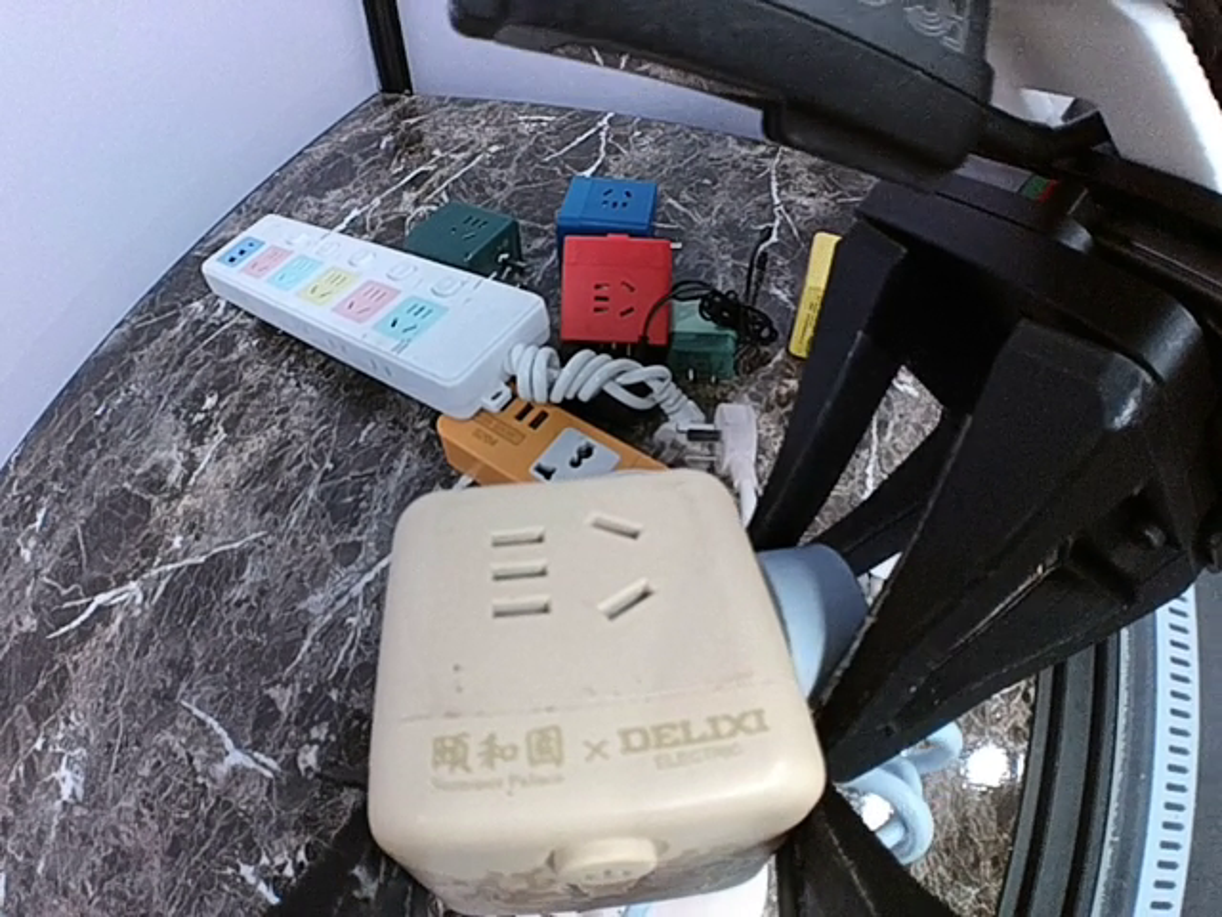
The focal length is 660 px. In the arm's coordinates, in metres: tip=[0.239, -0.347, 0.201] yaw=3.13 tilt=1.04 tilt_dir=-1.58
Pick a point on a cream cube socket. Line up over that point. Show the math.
Cream cube socket: at (596, 740)
Where the gripper would land: (610, 808)
Error right in the picture: about -0.001 m
Error up in the picture: about 0.005 m
Picture right, in the arm's axes = (cos(yaw), sin(yaw)) = (cos(3.13), sin(3.13)) = (-1.000, 0.012)
Picture up, in the arm's axes = (-sin(yaw), cos(yaw)) = (-0.012, -1.000)
Move = error right * picture right + error up * picture up = -0.001 * (-1.000, 0.012) + 0.005 * (-0.012, -1.000) = (0.001, -0.005) m
Target = tip + move = (0.239, -0.347) + (0.001, -0.005) = (0.240, -0.352) m
Length of the move = sqrt(0.001^2 + (-0.005)^2) = 0.005 m
Lined up before moving (within 0.02 m)? 0.005 < 0.02, so yes
